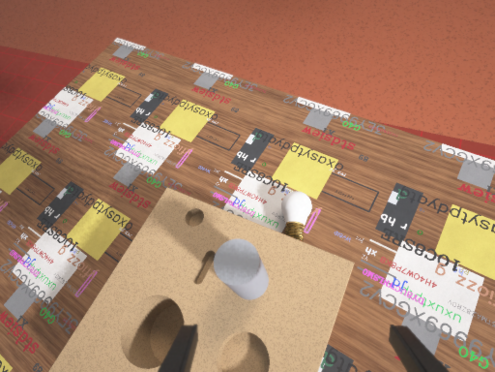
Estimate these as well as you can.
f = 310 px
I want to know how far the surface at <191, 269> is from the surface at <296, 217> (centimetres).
9.9 cm

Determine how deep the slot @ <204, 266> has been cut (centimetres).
1.0 cm

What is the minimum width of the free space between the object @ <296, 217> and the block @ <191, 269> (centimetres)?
0.5 cm

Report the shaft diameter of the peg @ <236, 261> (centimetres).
2.7 cm

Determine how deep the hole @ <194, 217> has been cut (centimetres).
1.1 cm

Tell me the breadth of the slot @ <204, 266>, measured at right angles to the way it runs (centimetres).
0.8 cm

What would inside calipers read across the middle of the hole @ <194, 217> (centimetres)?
1.6 cm

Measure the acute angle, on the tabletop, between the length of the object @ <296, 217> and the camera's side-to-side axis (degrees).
82 deg

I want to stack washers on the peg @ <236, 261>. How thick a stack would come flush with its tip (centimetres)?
5.3 cm

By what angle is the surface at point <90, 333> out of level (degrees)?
0 deg

